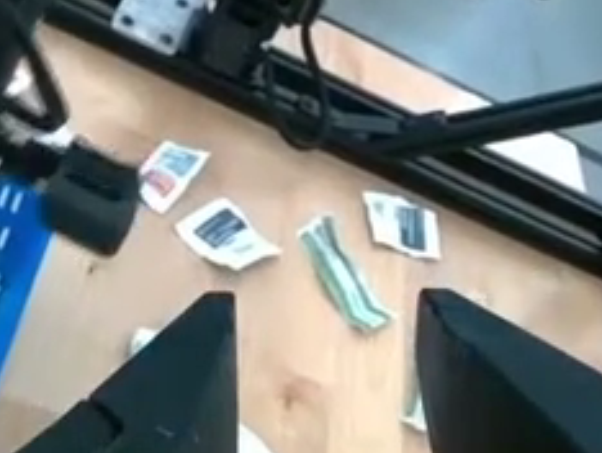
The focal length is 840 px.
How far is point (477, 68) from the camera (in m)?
2.697
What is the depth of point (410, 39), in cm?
263.2
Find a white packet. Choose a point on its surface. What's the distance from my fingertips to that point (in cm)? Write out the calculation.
Where the fingertips would meet: pixel (320, 320), depth ~ 11.0 cm
White packet: pixel (217, 230), depth ~ 52.5 cm
Forward = object depth - fingertip depth = 52.5 - 11.0 = 41.5 cm
Right of the fingertips ~ -2.6 cm
Down from the fingertips ~ 1.6 cm
Distance = sqrt(forward**2 + right**2 + down**2) = sqrt(41.5**2 + (-2.6)**2 + 1.6**2) = 41.6 cm
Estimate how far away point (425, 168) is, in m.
0.637
